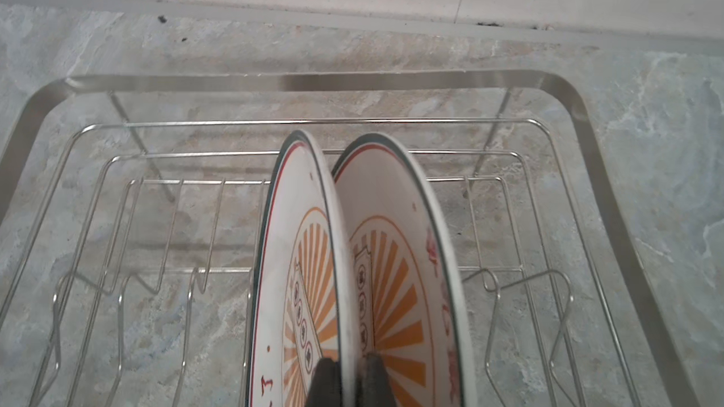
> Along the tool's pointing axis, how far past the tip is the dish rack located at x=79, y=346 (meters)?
0.119 m.
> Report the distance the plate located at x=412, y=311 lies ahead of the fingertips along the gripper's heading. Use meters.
About 0.029 m along the axis.
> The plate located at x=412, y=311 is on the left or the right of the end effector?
Right, that's it.
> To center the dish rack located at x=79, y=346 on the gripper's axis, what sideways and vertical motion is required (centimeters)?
It's 17.2 cm to the left and 13.3 cm down.
